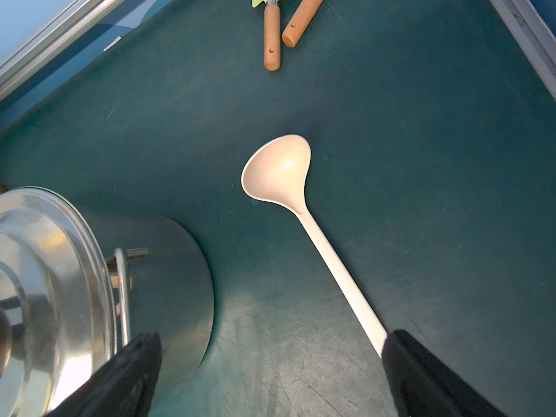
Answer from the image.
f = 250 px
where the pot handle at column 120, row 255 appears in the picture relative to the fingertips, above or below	above
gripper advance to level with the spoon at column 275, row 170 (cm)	23.4
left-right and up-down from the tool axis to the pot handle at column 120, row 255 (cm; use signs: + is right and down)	(-12.7, 3.4)
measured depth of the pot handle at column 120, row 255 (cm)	20.6
